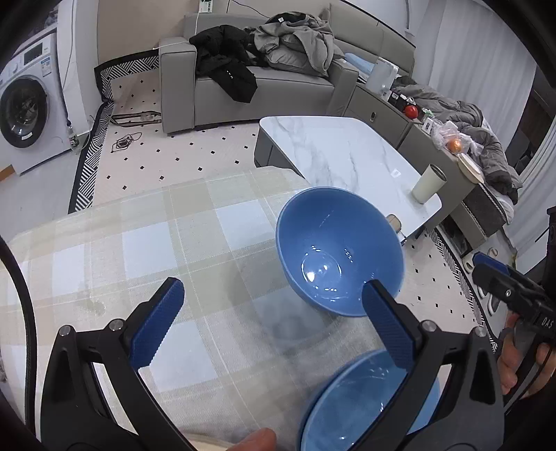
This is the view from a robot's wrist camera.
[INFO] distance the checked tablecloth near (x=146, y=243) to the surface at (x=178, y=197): 11.5cm
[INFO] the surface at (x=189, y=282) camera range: 30.5cm
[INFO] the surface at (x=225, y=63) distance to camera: 117.9cm
